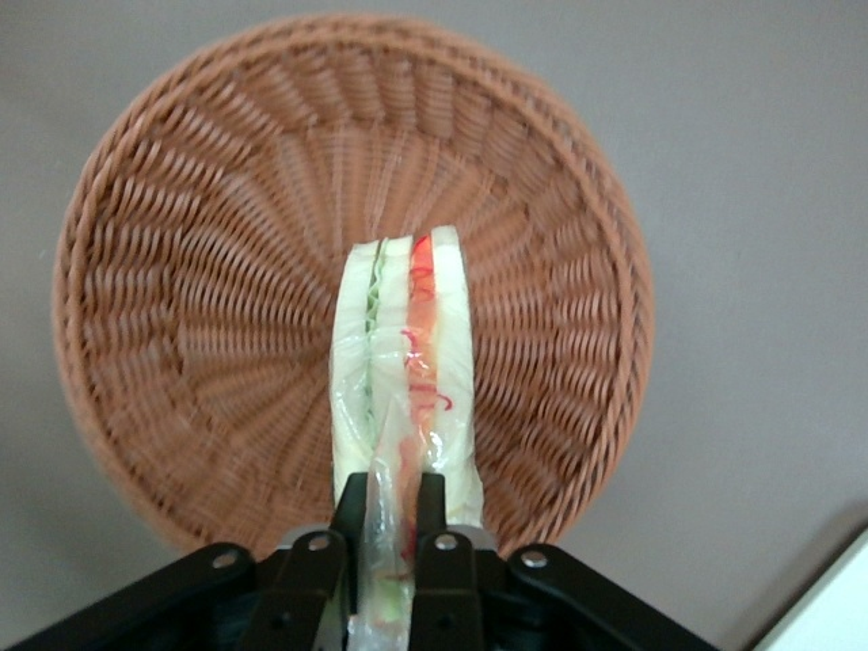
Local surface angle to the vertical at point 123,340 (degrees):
29 deg
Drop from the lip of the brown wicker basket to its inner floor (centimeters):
4.9cm
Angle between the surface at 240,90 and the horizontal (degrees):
60 deg
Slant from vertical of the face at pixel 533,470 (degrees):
27 deg
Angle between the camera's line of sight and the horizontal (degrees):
82 deg
